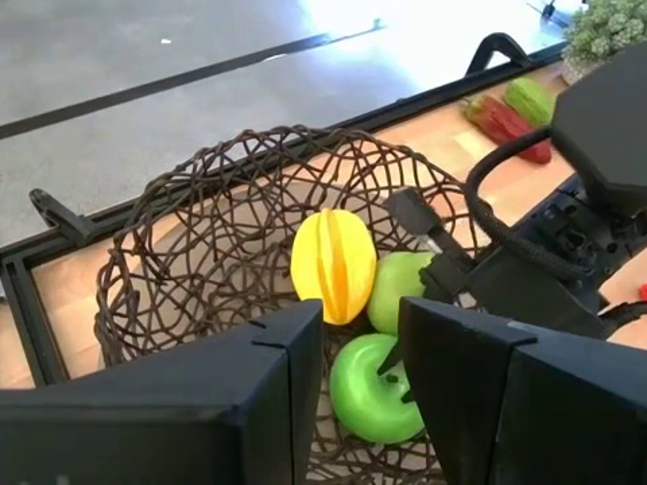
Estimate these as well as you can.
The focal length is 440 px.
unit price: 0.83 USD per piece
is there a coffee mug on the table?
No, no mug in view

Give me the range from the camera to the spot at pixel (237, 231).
43.8 cm

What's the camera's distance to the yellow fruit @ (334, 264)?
36.9 cm

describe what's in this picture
Black robot grippers reach over a dark woven basket holding yellow and green produce on a wooden table, with red and green pepper-like items and a small plant in the background.

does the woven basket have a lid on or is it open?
Open, no lid

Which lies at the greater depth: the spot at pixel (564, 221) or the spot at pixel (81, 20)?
the spot at pixel (81, 20)

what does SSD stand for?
Solid-state drive

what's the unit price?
0.83 USD per piece

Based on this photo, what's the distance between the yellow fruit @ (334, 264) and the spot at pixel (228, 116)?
157.4 cm

